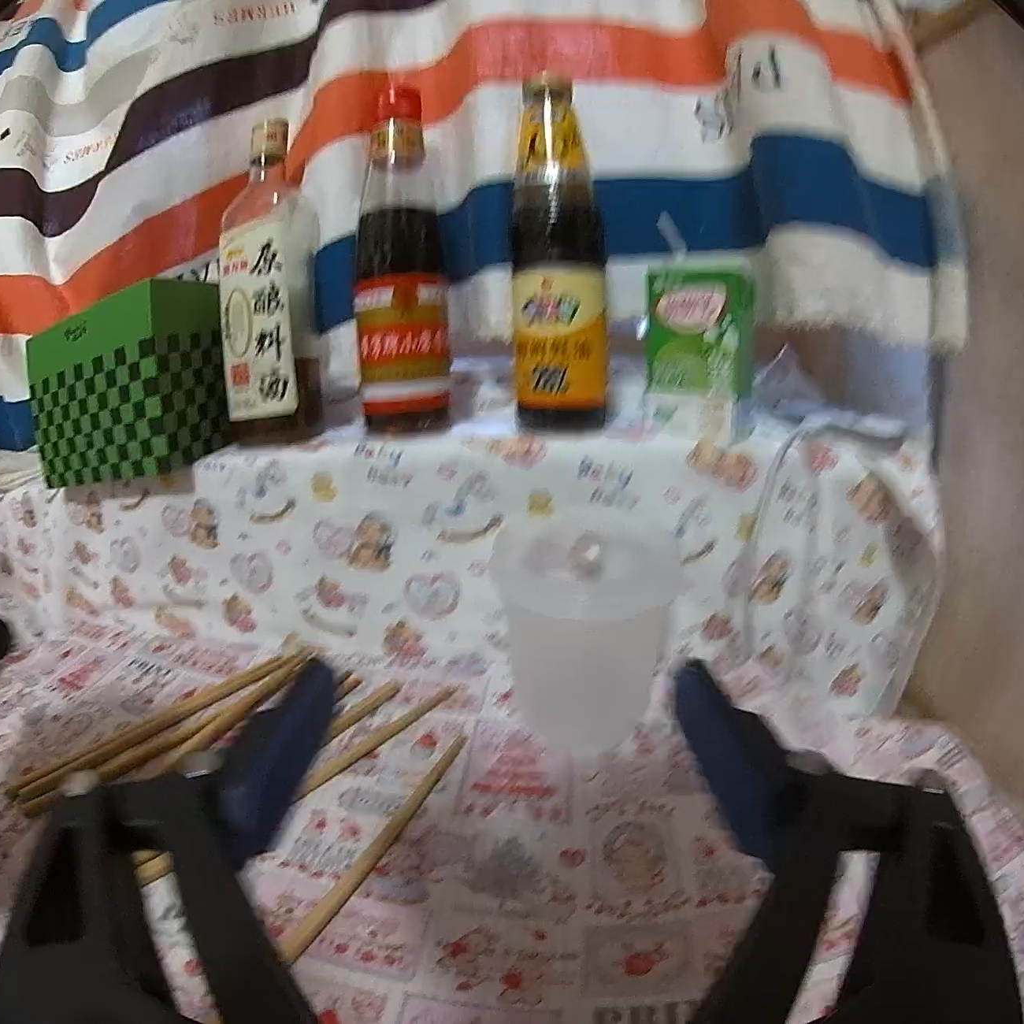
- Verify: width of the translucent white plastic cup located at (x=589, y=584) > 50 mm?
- yes
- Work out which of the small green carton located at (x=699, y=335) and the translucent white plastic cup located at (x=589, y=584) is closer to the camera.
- the translucent white plastic cup
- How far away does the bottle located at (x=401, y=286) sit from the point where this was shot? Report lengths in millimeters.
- 265 mm
